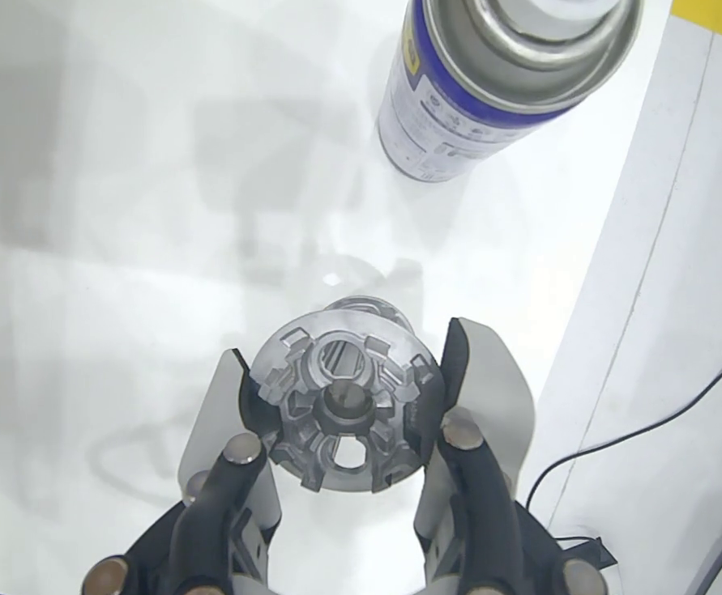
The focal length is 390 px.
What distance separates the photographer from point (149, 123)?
0.170 m

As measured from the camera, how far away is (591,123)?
176 millimetres

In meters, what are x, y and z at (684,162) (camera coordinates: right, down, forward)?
(0.641, -0.268, 0.771)

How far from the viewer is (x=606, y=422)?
0.811 m

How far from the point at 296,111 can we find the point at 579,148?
0.125 meters

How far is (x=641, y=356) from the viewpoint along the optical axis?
80.1cm

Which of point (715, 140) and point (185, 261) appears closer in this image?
point (185, 261)

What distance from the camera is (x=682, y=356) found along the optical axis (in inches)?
31.76

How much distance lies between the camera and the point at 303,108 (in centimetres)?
17.1

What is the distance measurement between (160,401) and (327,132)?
0.496 feet

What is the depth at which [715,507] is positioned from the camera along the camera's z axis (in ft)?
2.809

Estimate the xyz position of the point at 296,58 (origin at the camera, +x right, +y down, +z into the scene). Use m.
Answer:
(-0.027, -0.096, 0.168)

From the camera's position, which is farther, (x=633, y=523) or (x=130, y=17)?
(x=633, y=523)

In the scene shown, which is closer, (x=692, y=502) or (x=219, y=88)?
(x=219, y=88)

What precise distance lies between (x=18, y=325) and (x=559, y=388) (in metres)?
0.866

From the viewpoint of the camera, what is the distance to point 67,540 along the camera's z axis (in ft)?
0.662

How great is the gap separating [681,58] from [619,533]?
3.365ft
